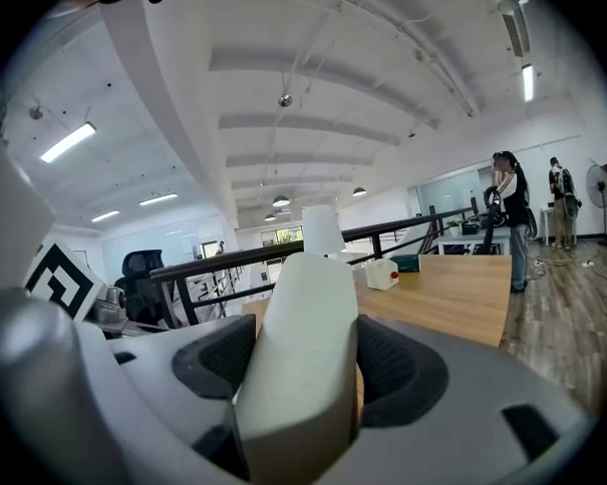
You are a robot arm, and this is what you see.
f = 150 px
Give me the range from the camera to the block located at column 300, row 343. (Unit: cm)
7.6 centimeters
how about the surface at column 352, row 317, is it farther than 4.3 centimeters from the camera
yep
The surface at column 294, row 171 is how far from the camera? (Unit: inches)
206.2 inches
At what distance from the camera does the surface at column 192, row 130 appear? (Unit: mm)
1173 millimeters
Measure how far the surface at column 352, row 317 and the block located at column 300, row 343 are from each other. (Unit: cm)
3.9 centimeters
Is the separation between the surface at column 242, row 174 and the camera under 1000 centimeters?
yep
